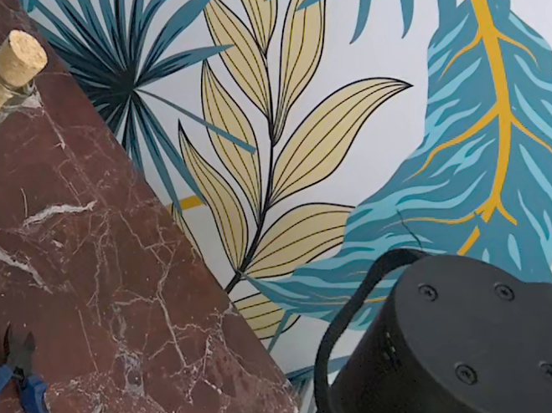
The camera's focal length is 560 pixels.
**Question:** Distance from camera to point (518, 81): does it exceed 40cm?
**Answer:** yes

**Question:** Checking: how far is point (523, 142) from my camera right now in centimeters?
**Answer:** That's 70.7cm.

**Question:** How distant is point (183, 297) from point (167, 239) in centimeters?
**Answer:** approx 8.0cm

**Question:** From where this photo was taken, how far away is point (167, 239) in centimeters?
**Answer:** Its depth is about 76.4cm.

**Question:** Quick one: depth of point (519, 56) in centimeters?
**Answer:** Roughly 67.9cm from the viewpoint.

**Question:** Point (260, 262) from point (322, 133), distance in centimeters?
**Answer:** ~19.9cm

**Question:** how far away is point (523, 142) from point (519, 56)
Answer in centimeters.
**Answer:** My estimate is 8.8cm.

**Question:** Quick one: depth of point (183, 297) in centimeters?
**Answer:** The camera is 72.5cm from point (183, 297).

